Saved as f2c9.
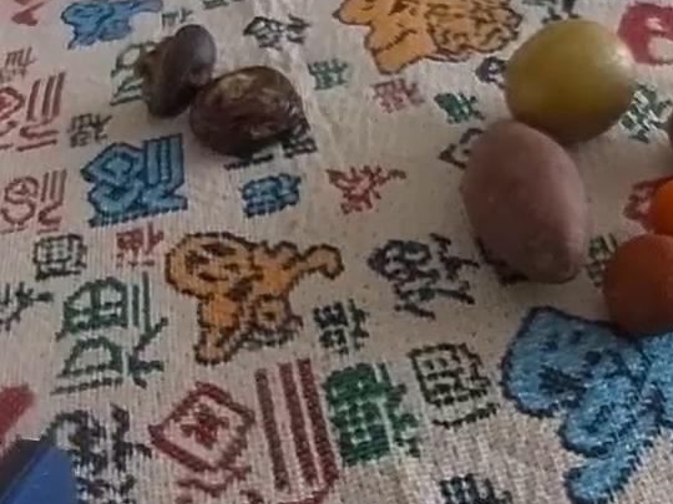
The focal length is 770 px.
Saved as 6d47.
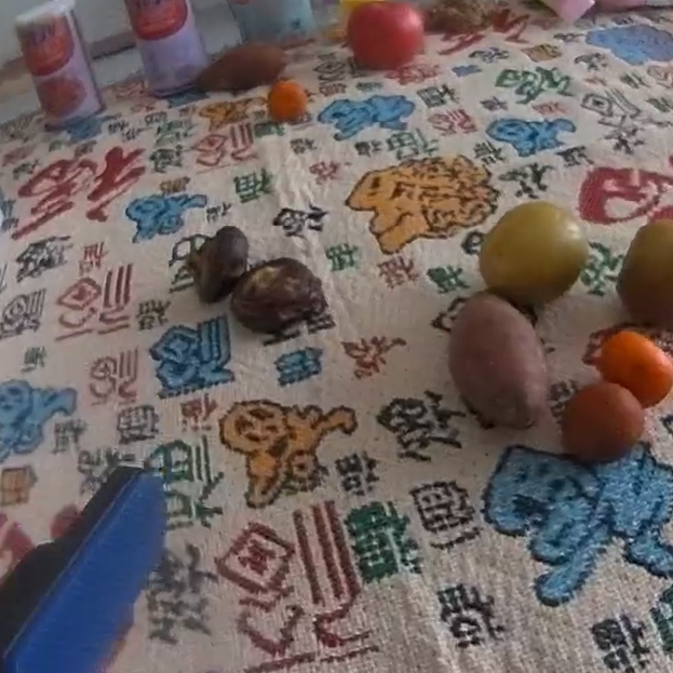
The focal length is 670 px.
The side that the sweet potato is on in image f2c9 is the right.
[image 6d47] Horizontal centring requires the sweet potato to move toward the left.
